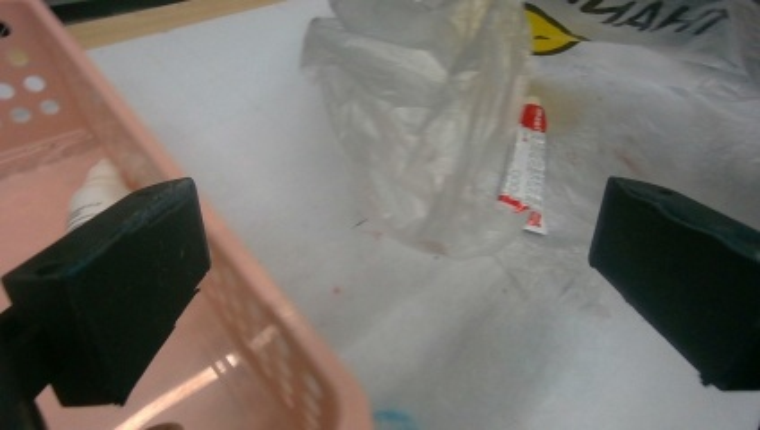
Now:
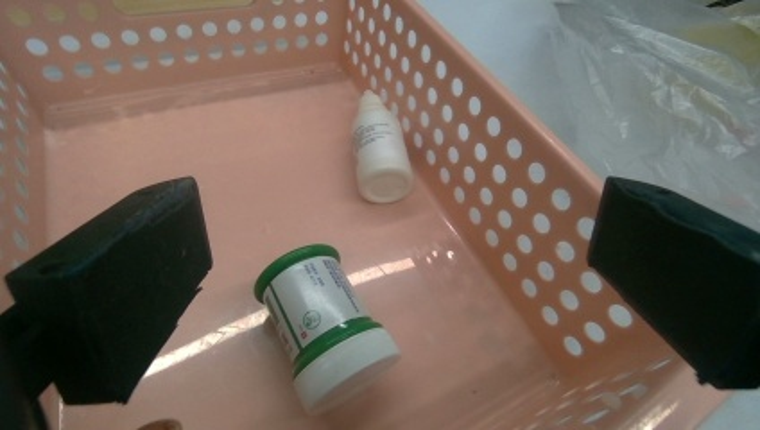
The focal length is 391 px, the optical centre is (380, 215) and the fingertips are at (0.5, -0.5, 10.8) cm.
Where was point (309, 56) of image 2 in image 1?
[41, 128]
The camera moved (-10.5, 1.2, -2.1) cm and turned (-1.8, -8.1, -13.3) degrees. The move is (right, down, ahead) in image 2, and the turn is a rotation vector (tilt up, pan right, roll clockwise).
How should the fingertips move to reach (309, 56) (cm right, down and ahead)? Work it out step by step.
Same point in image 1: (41, 128)
Lens distortion: small
With the camera's turn undone = (41, 128) rotated by (1.8, 8.1, 13.3) degrees = (151, 61)
Shift in x = 151 - 309 = -158 px
Pixels from centre = 151 - 380 = -229 px
Depth = (focal length * move right - pixels from centre * move ahead) / shift = (391 * (-10.5) - (-229) * (-2.1)) / (-158) = (-4105.5 - 480.9) / (-158) = -4586.4 / (-158) = 29.0 cm
Right of the camera = (x - centre x) * depth / focal length = (309 - 380) * 29.0 / 391 = -5.3 cm
Down from the camera = (y - centre y) * depth / focal length = (56 - 215) * 29.0 / 391 = -11.8 cm
From the fingertips = (right, down, depth) - fingertips = (-5.3, -11.8, 29.0) - (0.5, -0.5, 10.8) = (-5.8, -11.3, 18.2) cm
Between the fingers? no
